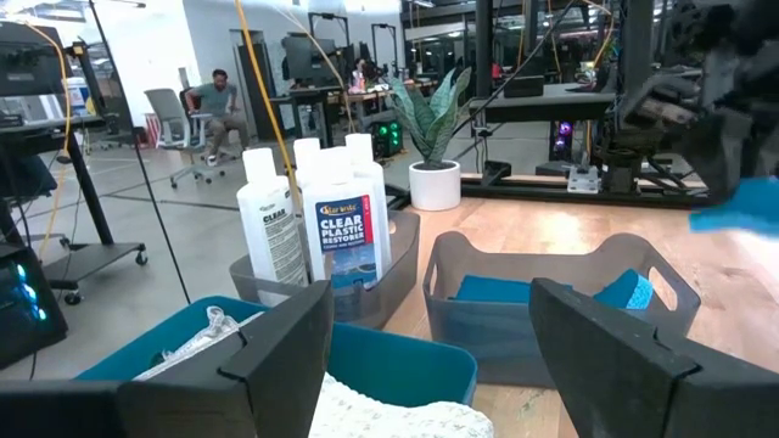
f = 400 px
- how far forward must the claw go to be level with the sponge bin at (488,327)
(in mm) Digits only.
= 174
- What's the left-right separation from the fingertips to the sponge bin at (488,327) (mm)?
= 67 to the right
